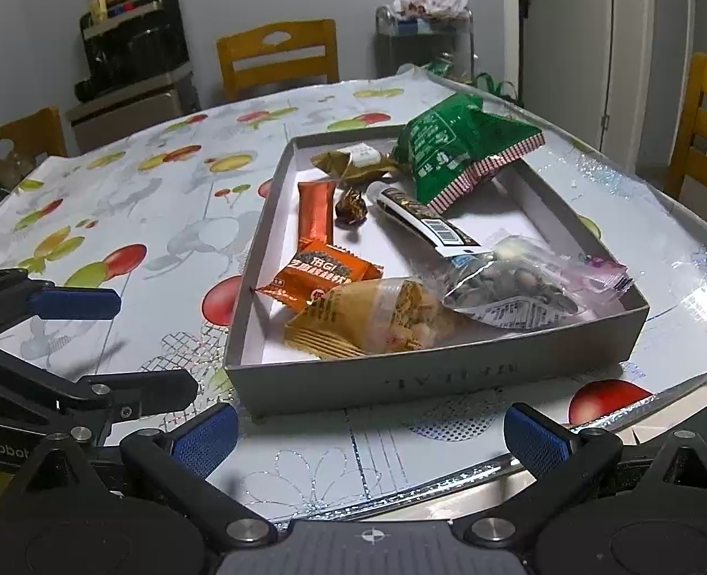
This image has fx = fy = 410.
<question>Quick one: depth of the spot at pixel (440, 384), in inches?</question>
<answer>Close to 6.7 in.</answer>
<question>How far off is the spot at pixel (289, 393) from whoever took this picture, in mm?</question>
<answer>It's 169 mm away.</answer>
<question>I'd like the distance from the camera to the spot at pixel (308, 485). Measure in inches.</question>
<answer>About 6.1 in.</answer>
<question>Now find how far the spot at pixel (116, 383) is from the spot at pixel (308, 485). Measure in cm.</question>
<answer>I get 8.6 cm.</answer>
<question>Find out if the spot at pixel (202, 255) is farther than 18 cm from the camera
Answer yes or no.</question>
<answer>Yes.</answer>
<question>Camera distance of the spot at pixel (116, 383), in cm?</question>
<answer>It's roughly 13.7 cm from the lens.</answer>
